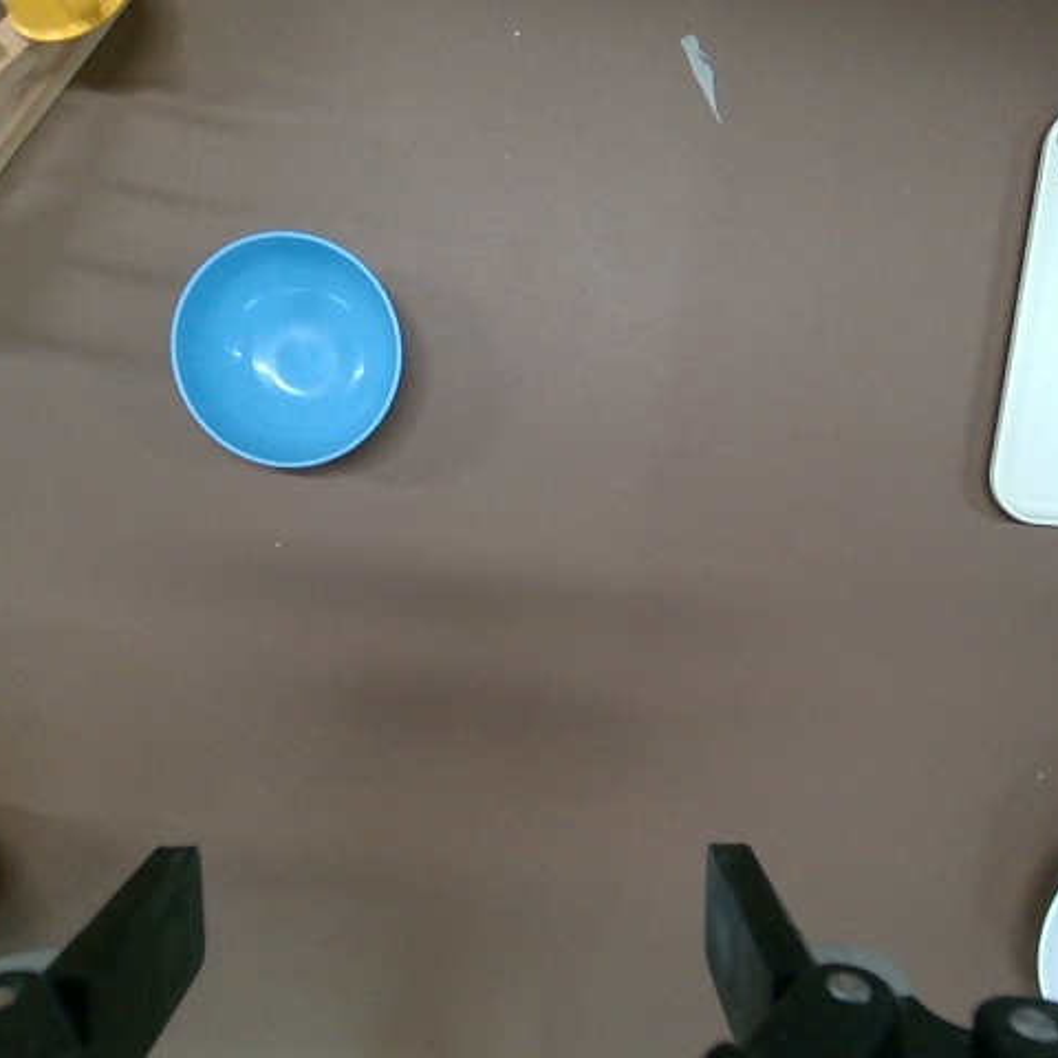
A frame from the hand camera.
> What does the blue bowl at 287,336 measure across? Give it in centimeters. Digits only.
13.2
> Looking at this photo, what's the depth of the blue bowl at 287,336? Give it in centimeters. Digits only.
52.9
